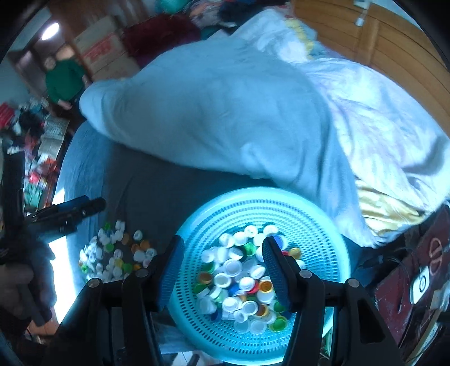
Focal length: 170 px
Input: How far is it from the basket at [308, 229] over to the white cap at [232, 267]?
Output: approx 18.6 cm
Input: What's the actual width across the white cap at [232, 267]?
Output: 4.1 cm wide.
